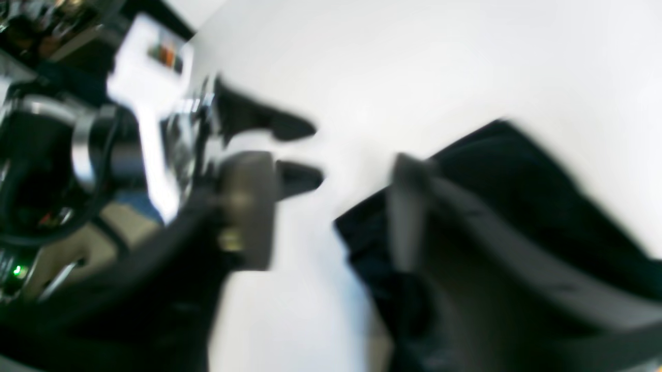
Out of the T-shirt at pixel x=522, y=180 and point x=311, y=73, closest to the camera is the T-shirt at pixel x=522, y=180.
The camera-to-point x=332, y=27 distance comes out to 0.355 m.
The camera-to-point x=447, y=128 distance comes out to 0.238 m.
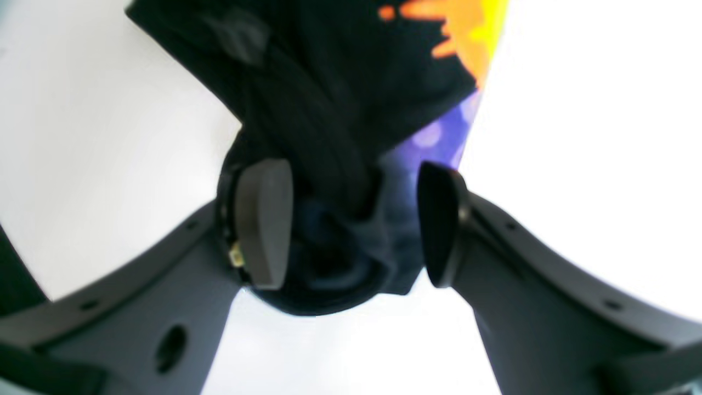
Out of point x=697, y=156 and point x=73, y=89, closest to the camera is point x=697, y=156.
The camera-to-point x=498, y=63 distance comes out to 0.152 m.
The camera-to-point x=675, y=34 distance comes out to 0.141 m.
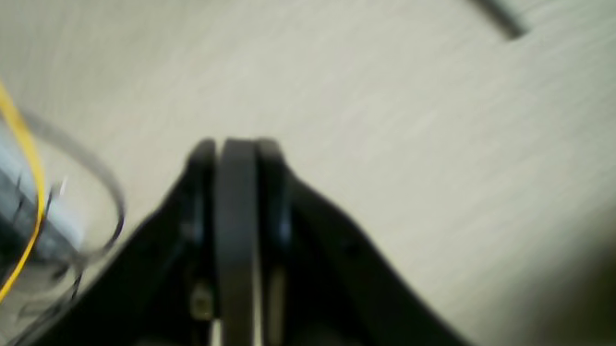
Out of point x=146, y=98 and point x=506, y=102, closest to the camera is point x=146, y=98.
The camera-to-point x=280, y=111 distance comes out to 0.292 m.
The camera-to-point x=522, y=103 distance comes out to 0.338 m.
